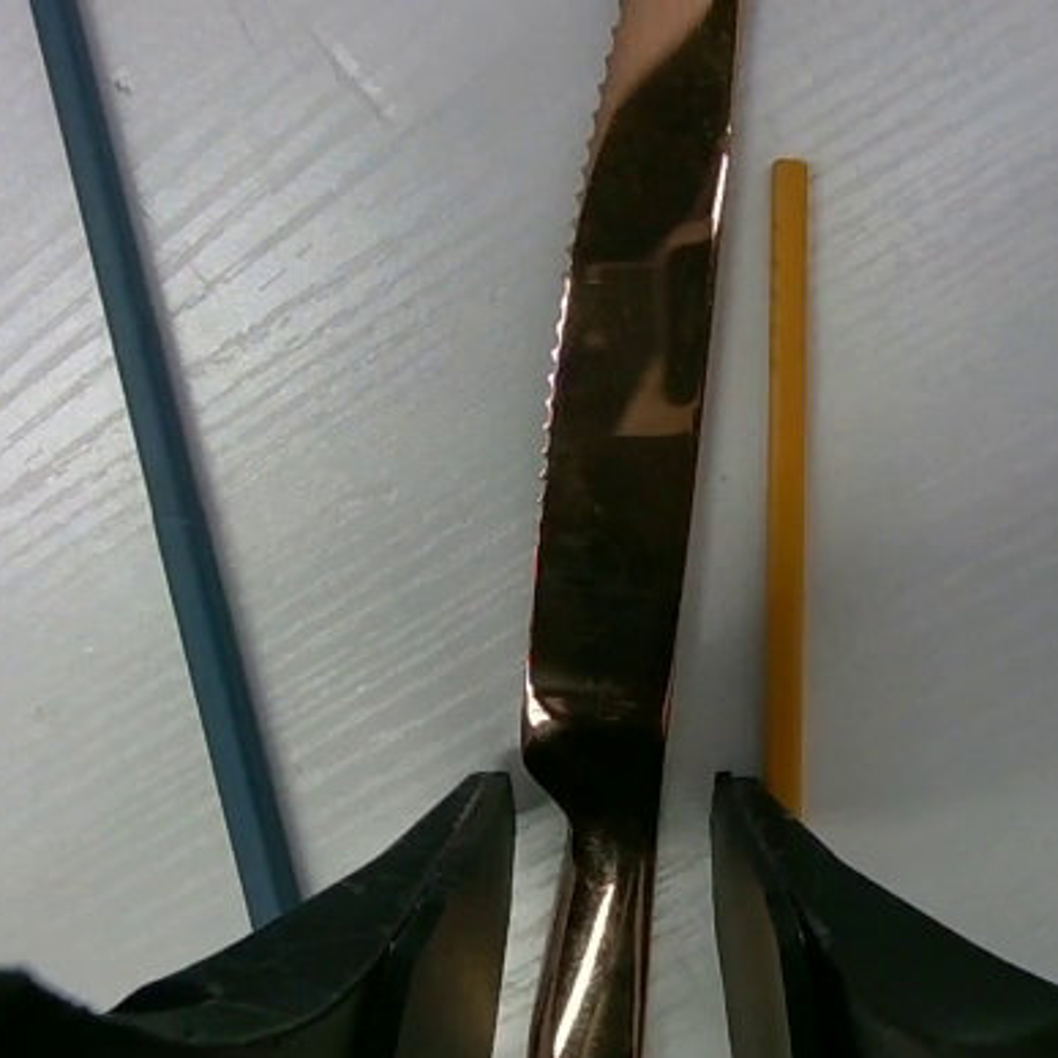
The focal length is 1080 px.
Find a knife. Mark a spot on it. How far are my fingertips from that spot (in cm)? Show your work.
Where the fingertips would meet: at (607, 800), depth: about 14.9 cm
Knife: at (636, 298), depth: about 12.8 cm
Ahead = object depth - fingertip depth = 12.8 - 14.9 = -2.1 cm
Right of the fingertips: about 0.4 cm
Down from the fingertips: about -6.3 cm
Total distance = sqrt(ahead^2 + right^2 + down^2) = sqrt((-2.1)^2 + 0.4^2 + (-6.3)^2) = 6.7 cm
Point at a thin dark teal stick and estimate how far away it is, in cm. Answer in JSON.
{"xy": [140, 353], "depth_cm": 13.5}
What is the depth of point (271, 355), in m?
0.135
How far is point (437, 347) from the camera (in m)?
0.133
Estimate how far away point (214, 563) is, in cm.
14.3
